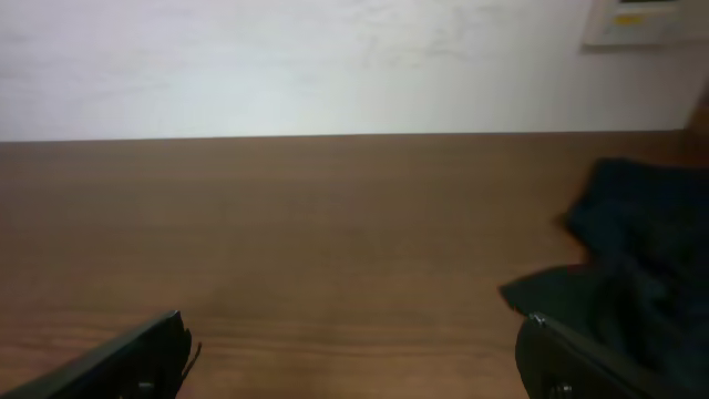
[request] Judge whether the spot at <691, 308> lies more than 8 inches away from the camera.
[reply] yes
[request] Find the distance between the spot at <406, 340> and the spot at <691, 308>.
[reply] 8.7 inches
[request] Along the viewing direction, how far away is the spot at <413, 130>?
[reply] 24.4 inches
